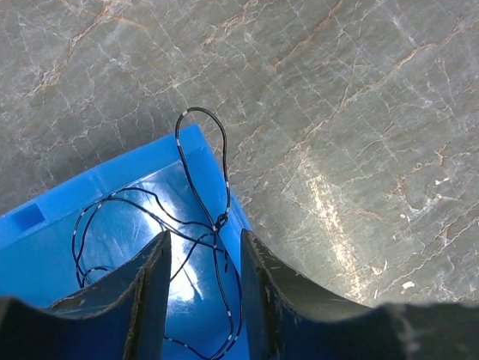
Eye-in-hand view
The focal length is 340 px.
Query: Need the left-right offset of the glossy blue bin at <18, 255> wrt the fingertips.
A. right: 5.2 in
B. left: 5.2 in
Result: B
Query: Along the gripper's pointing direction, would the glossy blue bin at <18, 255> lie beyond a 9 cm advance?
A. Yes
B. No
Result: B
